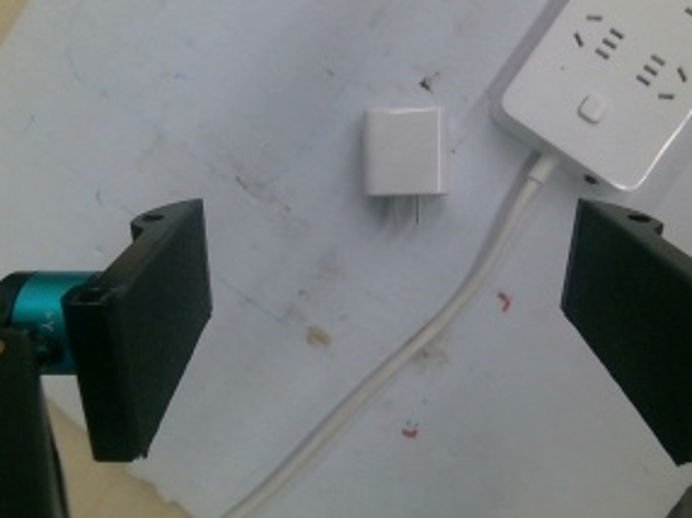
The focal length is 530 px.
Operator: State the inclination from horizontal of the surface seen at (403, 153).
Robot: 8°
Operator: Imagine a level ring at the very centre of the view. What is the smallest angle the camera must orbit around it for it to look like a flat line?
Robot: 84°
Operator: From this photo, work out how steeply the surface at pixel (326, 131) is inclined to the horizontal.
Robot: 0°
